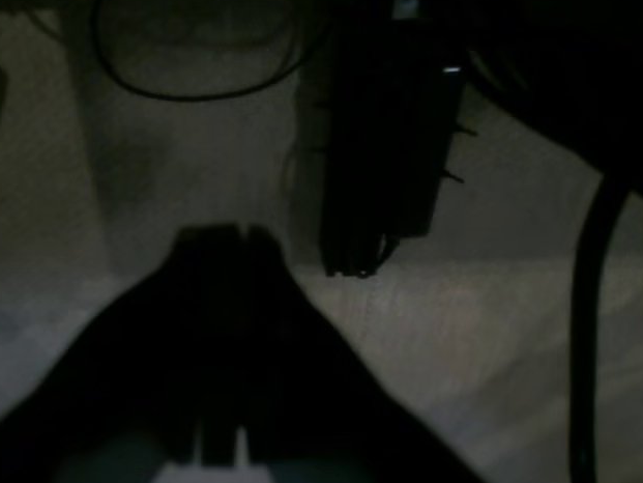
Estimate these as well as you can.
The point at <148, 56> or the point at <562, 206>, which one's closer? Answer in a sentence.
Depth-wise, of the point at <562, 206> and the point at <148, 56>, the nearer is the point at <148, 56>.
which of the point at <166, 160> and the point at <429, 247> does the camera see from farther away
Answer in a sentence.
Ranking the point at <166, 160> and the point at <429, 247> by depth, the farther comes out as the point at <429, 247>.
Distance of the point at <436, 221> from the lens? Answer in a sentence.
The camera is separated from the point at <436, 221> by 29.8 inches.
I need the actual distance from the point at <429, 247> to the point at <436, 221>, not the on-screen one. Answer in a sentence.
The distance from the point at <429, 247> to the point at <436, 221> is 1.6 inches.
